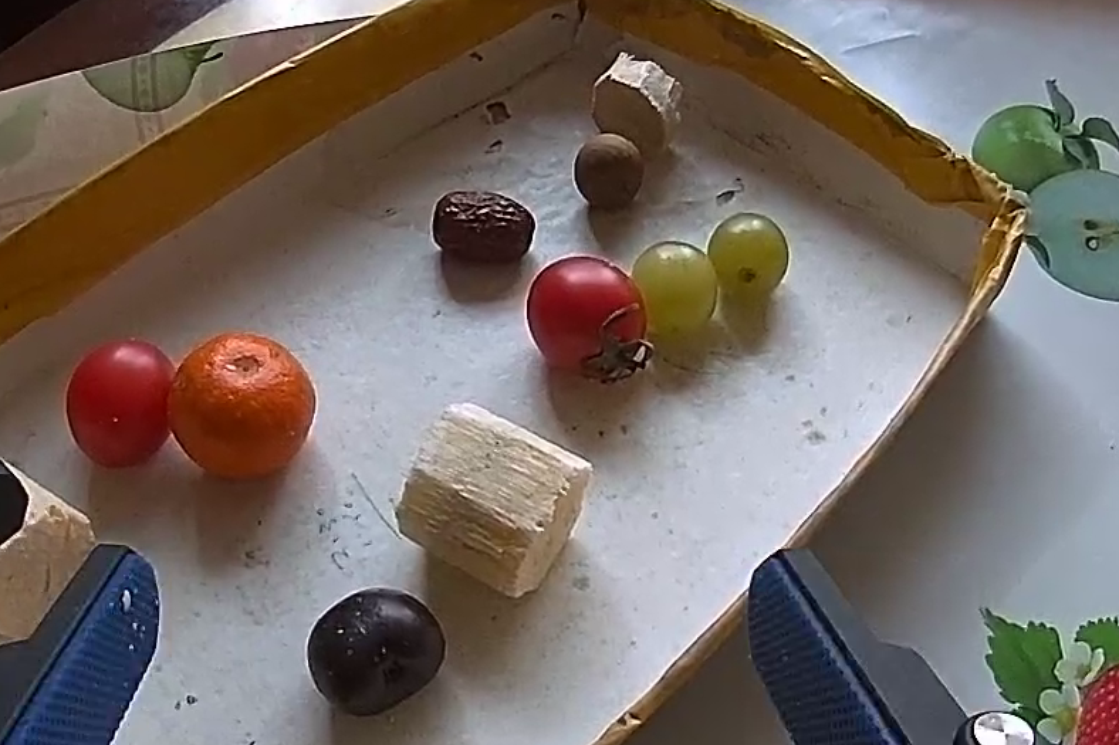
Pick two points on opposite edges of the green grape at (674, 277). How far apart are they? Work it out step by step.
Actual size ≈ 2.6 cm
Edges: (663, 242), (692, 331)
Apparent size = √((692 - 663)² + (331 - 242)²) = 94 px
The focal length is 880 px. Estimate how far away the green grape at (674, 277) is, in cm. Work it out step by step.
Distance from the camera = focal length · actual size / apparent size = 880 · 2.6 / 94 = 24.3 cm
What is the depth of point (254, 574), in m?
0.198
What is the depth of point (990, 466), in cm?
20.2
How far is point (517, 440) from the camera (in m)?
0.182
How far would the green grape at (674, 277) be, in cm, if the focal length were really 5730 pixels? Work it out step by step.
Distance from the camera = focal length · actual size / apparent size = 5730 · 2.6 / 94 = 158.5 cm
